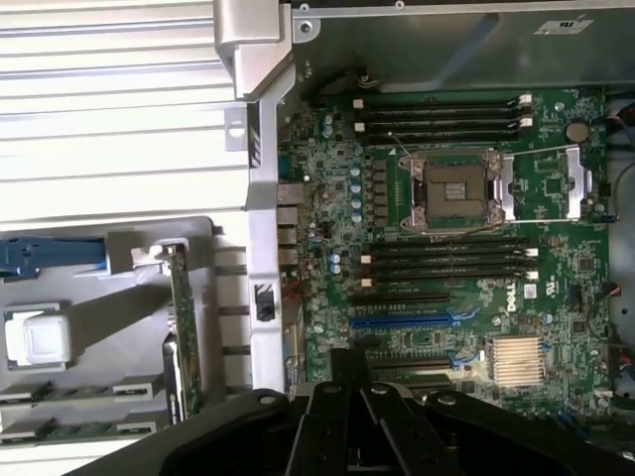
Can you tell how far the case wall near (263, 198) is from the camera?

It's about 21.1cm away.

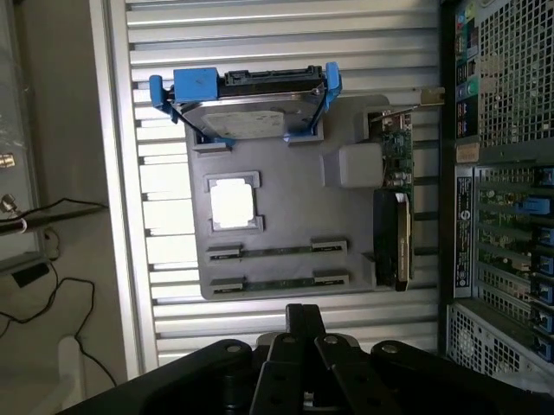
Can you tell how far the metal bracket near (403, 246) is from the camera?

It's about 29.8cm away.

